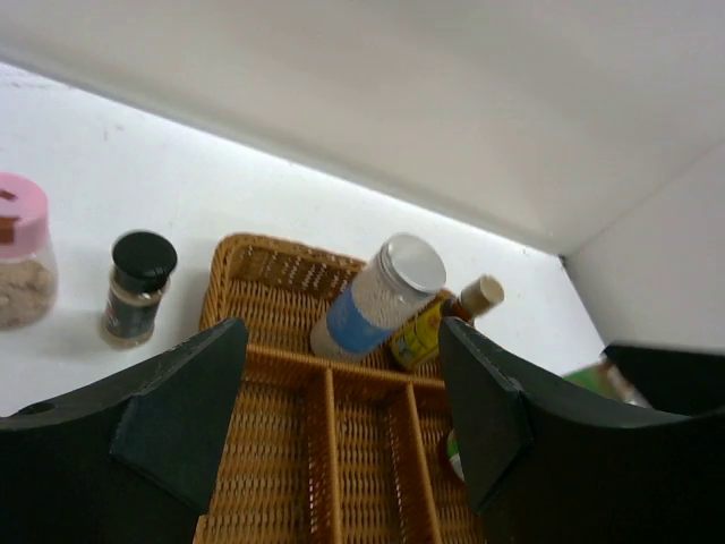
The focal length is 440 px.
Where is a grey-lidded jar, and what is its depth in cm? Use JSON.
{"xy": [403, 277], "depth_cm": 33.5}
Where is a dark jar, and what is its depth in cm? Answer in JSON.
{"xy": [144, 257], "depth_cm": 29.6}
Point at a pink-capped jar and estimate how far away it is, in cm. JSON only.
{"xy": [28, 269], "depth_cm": 29.4}
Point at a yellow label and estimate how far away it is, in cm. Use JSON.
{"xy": [414, 342], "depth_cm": 44.0}
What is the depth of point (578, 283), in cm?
91.8
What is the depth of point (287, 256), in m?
0.43
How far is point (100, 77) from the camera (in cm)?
54.0
